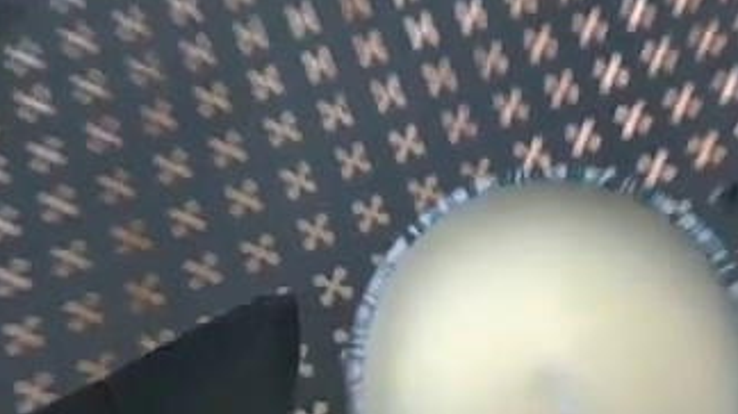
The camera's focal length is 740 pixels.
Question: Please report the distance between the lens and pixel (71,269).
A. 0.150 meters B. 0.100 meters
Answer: A

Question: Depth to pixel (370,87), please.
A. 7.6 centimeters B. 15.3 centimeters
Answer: B

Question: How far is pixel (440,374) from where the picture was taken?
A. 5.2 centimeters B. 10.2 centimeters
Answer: B

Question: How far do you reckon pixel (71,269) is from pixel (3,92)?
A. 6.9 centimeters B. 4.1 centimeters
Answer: B

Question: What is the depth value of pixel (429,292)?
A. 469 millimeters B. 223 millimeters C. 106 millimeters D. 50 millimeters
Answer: C

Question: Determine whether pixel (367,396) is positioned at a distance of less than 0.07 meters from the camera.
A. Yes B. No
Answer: B

